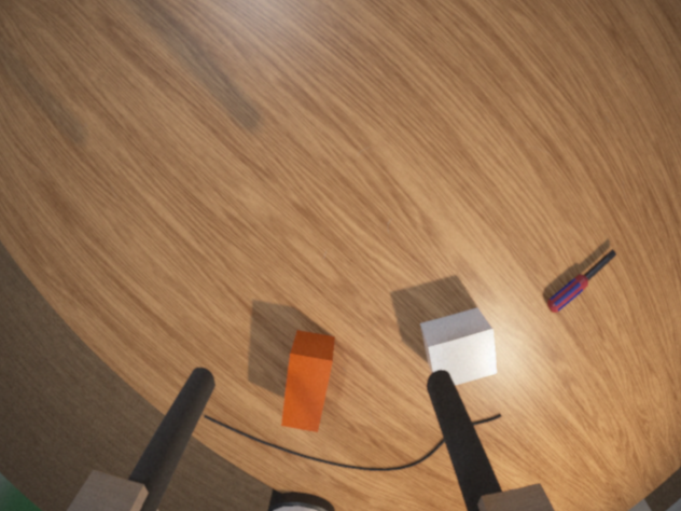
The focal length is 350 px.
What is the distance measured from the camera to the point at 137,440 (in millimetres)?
1415

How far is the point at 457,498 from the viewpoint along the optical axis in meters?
0.38

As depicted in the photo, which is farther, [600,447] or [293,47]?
[600,447]

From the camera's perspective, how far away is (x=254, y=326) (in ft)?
0.99

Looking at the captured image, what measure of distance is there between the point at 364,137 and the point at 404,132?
3.0 centimetres

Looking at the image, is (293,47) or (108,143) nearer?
(293,47)

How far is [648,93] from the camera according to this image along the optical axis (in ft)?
0.72

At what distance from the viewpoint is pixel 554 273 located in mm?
276

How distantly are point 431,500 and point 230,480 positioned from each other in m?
1.50

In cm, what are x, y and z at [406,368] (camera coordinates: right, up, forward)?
(6.1, -10.4, 30.9)

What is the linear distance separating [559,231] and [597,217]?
0.148ft

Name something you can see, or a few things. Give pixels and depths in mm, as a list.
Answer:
- block (307, 380): 272 mm
- screwdriver (577, 285): 265 mm

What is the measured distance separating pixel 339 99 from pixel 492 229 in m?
0.16

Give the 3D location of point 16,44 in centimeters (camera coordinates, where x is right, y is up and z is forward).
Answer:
(-35.9, 23.3, 21.7)

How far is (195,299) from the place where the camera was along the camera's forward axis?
0.30 m

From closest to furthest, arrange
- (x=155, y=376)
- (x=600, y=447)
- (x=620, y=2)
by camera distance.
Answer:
1. (x=620, y=2)
2. (x=155, y=376)
3. (x=600, y=447)

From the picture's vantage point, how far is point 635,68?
0.21m

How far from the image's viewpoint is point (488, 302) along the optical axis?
287 mm
